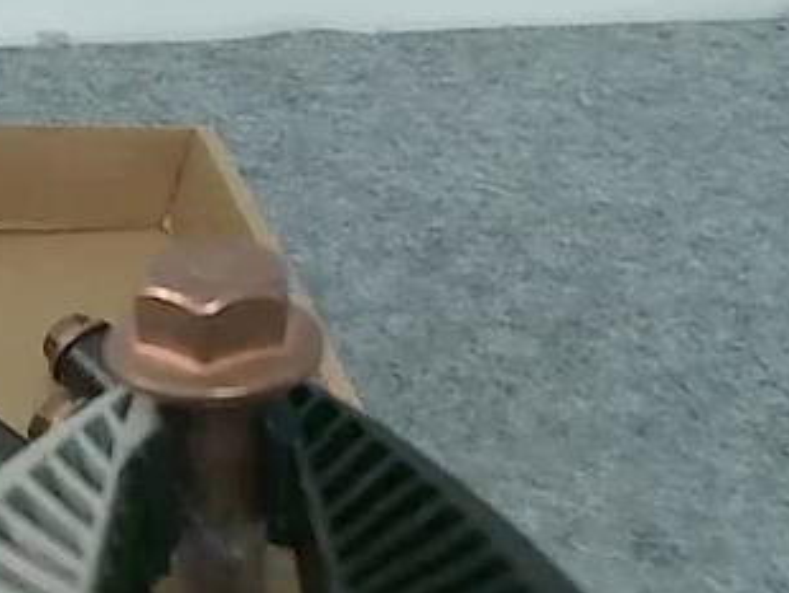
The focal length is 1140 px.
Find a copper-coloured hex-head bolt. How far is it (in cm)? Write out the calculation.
Position in the image: (212, 332)
Edge pixels: (123, 323), (314, 323)
Size in the image = 314 - 123 = 191 px
Actual size ≈ 1.8 cm
Distance from the camera = focal length * actual size / size in the image = 1140 * 1.8 / 191 = 10.7 cm
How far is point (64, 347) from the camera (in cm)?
29.6
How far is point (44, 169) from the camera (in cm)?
34.2
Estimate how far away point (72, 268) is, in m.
0.345
